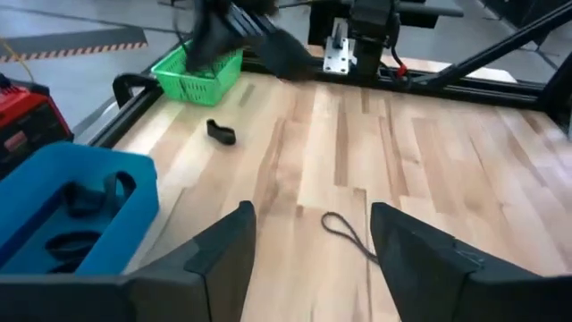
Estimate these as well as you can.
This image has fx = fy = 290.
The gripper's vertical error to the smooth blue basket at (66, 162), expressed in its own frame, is 53 mm down.
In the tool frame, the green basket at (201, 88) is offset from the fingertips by 152 mm left, 11 mm up and 384 mm forward.
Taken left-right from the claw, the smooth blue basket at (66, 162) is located 261 mm left.
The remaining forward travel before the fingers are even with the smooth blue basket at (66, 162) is 207 mm.
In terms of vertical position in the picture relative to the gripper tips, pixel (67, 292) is further down.
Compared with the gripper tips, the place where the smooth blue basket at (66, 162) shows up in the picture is higher.
